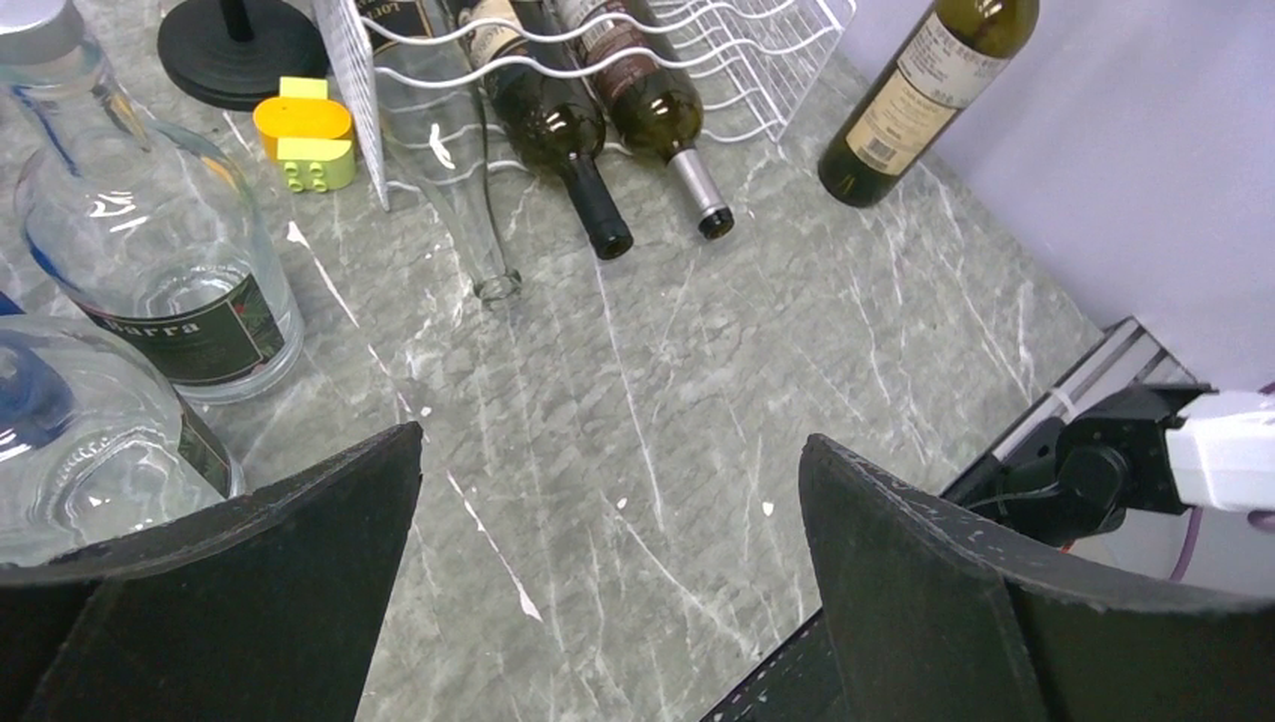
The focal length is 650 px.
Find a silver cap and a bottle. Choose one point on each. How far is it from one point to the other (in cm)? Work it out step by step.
Silver cap: pixel (38, 45), depth ≈ 20.7 cm
Bottle: pixel (972, 33), depth ≈ 45.7 cm
Offset across the image ≈ 45.2 cm
Depth offset = 45.7 - 20.7 = 25.0 cm
Straight-line distance = √(offset across the image² + depth offset²) = √(45.2² + 25.0²) = 51.7 cm
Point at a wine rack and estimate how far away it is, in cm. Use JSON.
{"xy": [755, 45], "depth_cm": 67.5}
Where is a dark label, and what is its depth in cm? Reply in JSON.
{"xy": [209, 345], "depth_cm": 33.0}
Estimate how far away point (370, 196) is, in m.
0.485
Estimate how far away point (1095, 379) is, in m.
0.603
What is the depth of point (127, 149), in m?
0.260
